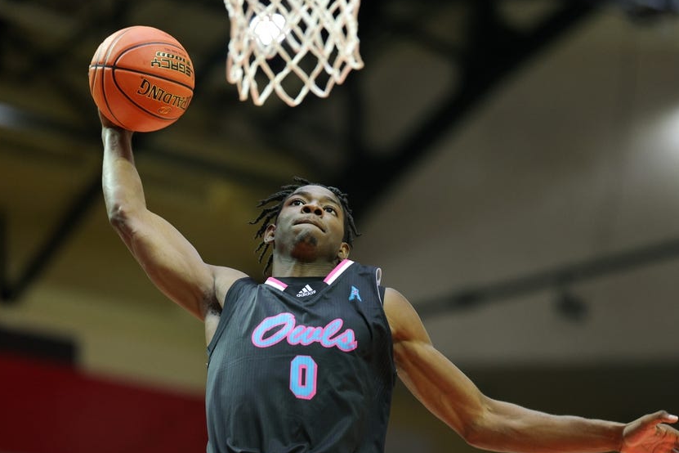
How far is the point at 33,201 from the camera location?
13.2 meters

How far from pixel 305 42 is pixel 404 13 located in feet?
28.7

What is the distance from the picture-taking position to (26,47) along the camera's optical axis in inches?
517

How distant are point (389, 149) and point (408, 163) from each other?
0.30 m

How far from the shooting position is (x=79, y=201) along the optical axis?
13.0 m

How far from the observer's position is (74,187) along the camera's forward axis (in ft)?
43.4

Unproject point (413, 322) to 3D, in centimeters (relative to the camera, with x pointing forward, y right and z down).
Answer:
(407, 23, 30)

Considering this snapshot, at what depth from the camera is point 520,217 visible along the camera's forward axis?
13899mm

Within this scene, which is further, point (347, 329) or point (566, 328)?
point (566, 328)

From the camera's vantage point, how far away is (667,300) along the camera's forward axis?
43.6 ft

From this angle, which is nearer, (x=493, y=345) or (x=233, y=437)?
(x=233, y=437)

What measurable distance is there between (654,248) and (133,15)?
18.9 ft

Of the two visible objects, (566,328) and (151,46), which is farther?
(566,328)

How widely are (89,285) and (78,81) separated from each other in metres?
2.15

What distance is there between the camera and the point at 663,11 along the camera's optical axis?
1258 cm

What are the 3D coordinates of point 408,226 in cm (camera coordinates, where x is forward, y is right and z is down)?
(1447, 78, 0)

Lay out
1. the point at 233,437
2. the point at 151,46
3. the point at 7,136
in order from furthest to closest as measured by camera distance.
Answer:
the point at 7,136
the point at 151,46
the point at 233,437

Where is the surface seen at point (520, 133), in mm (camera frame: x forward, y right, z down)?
(14092, 1963, -1008)

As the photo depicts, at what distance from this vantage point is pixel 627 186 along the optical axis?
13.5 m

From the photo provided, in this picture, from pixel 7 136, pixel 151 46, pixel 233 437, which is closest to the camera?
pixel 233 437

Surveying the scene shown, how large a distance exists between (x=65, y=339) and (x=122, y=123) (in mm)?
9148

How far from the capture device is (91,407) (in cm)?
1294

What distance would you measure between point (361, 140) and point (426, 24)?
146 cm
